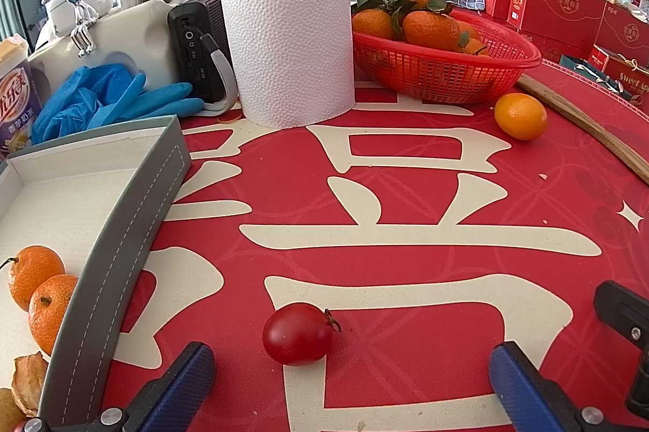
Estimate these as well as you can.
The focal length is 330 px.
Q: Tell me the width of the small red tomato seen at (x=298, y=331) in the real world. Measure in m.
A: 0.023 metres
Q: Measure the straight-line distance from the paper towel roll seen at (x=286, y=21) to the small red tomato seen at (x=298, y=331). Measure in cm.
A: 15.6 centimetres
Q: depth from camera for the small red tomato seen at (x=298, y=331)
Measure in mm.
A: 101 millimetres
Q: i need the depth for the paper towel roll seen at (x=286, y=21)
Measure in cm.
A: 14.2 centimetres
